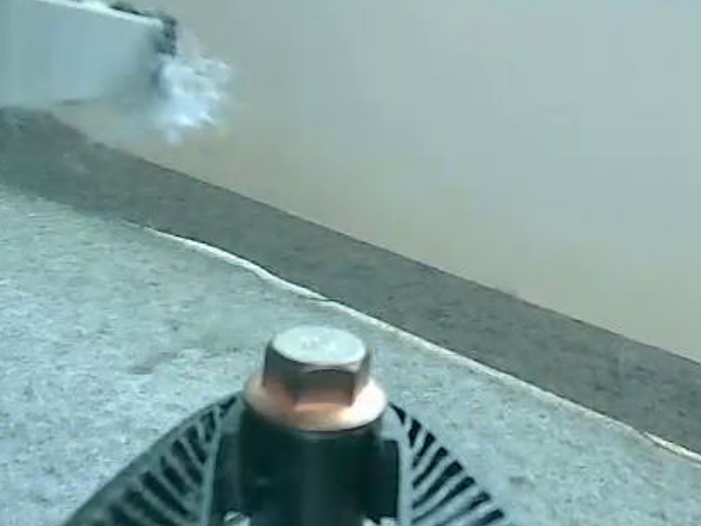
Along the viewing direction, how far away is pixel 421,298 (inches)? 19.4 inches
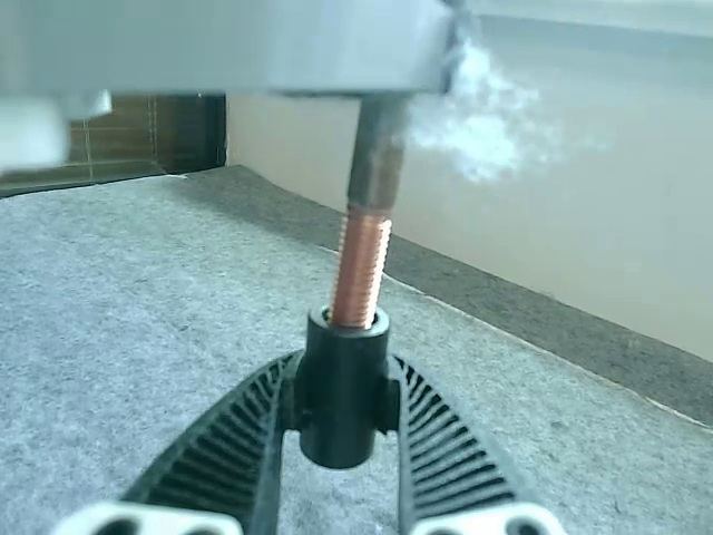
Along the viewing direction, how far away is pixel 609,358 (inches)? 16.1 inches
